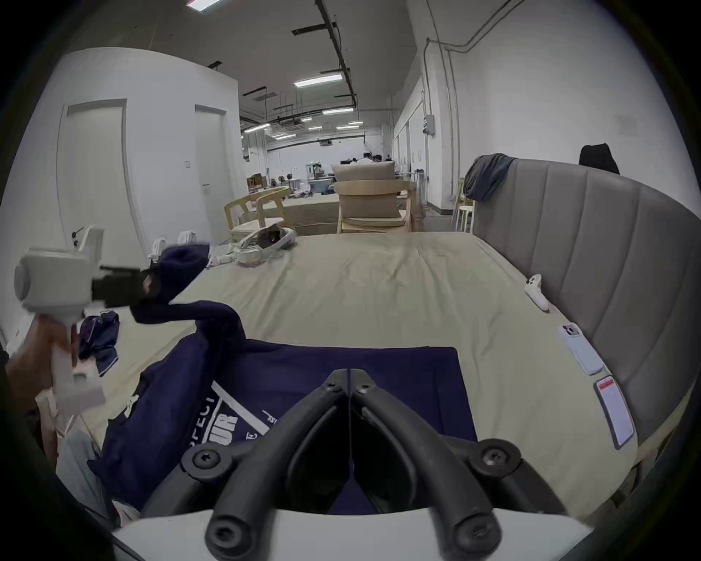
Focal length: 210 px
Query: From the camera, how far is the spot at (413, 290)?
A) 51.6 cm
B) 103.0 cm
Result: A
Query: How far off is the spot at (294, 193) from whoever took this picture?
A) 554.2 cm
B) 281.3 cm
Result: B
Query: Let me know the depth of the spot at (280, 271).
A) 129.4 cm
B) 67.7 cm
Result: B
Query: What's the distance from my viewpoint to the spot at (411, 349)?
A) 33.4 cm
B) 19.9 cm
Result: A
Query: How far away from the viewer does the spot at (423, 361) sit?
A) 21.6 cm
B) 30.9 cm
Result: B
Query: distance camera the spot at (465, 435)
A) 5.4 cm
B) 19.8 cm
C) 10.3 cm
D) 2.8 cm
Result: B
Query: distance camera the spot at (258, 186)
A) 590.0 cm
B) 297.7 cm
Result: A
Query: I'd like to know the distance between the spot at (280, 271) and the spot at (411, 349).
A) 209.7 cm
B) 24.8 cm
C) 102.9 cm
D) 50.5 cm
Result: D
